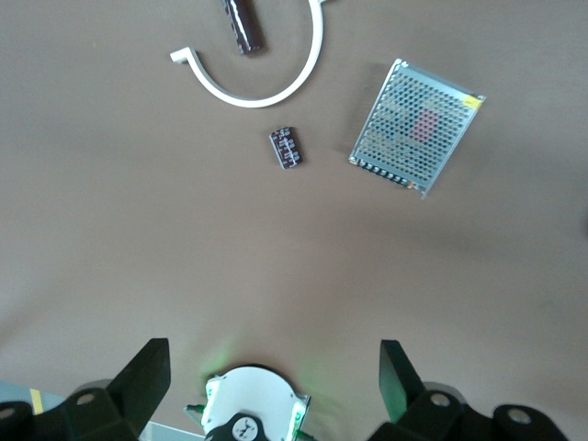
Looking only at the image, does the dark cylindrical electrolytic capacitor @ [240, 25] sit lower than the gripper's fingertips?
No.

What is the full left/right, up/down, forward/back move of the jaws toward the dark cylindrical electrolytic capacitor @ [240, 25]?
Move 2.1 inches to the left, 10.3 inches up and 9.9 inches forward.

